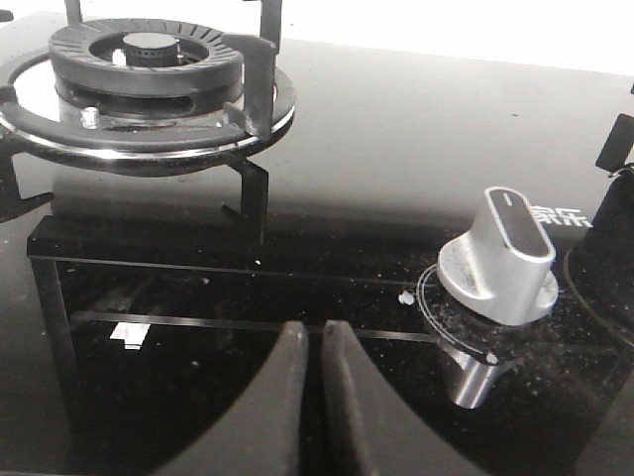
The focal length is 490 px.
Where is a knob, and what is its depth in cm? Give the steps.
Location: (500, 259)
Endpoints: (472, 311), (539, 222)
Span in pixels = sqrt((539 - 472)**2 + (311 - 222)**2) = 111 px
Real span ~ 3.8 cm
Depth = focal length * real span / span in pixels = 490 * 3.8 / 111 = 16.8 cm
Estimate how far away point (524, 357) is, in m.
0.172
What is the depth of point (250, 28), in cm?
52.0
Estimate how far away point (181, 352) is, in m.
0.161
